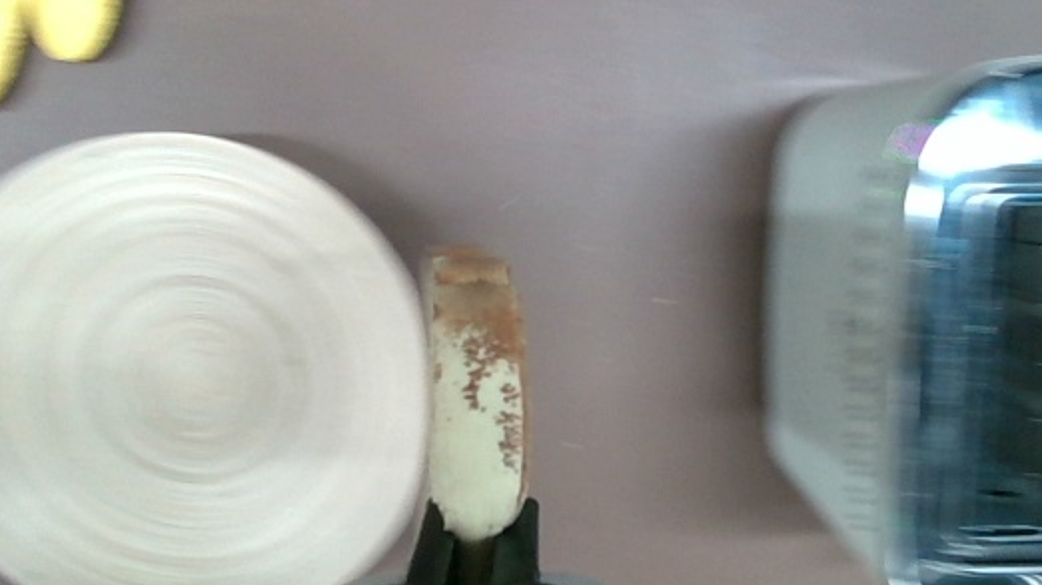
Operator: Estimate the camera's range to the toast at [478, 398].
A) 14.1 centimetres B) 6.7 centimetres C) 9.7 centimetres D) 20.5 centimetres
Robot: A)
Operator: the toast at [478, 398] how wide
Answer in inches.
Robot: 0.7 inches
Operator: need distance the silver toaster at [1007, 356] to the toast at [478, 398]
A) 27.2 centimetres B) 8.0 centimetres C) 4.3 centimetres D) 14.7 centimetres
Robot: A)
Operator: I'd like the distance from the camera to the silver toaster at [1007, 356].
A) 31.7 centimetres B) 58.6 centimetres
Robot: A)
